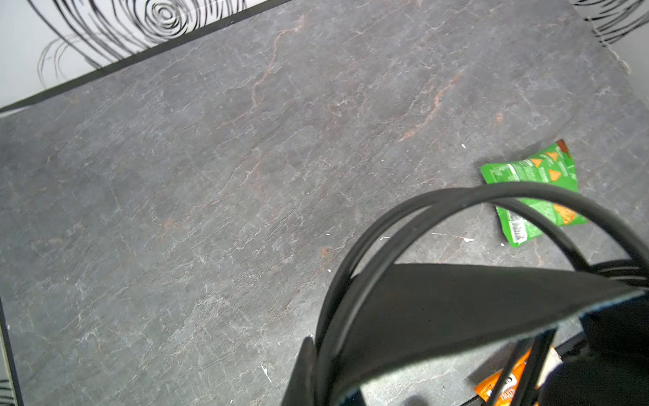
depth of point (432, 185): 401 mm
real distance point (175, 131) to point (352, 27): 368 mm
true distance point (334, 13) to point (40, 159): 568 mm
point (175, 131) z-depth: 415 mm
